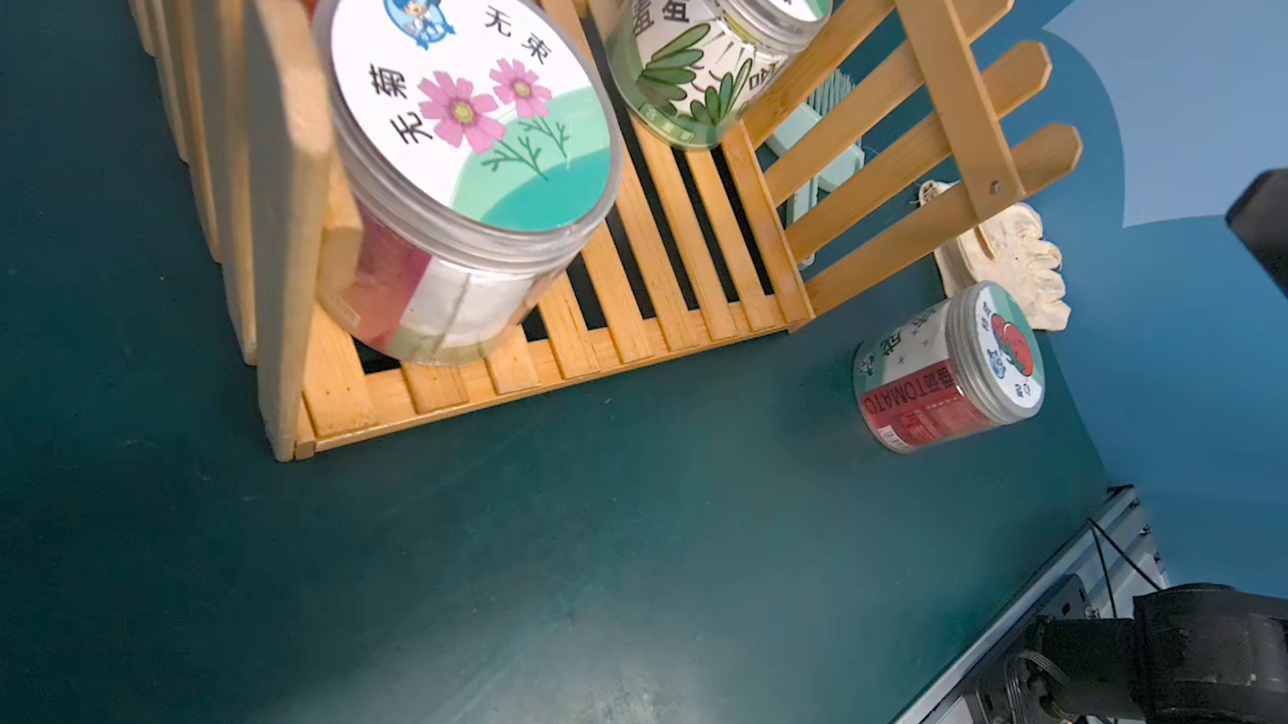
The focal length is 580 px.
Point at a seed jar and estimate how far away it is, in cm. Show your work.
Pixel: (952, 378)
Edges: (926, 310), (967, 434)
Apparent size = sqrt((967 - 926)^2 + (434 - 310)^2) = 131 px
Physical size ≈ 7.7 cm
Distance = focal length * physical size / apparent size = 580 * 7.7 / 131 = 34.1 cm
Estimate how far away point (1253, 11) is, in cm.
47.5
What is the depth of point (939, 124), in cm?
27.4
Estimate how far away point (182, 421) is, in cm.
18.8
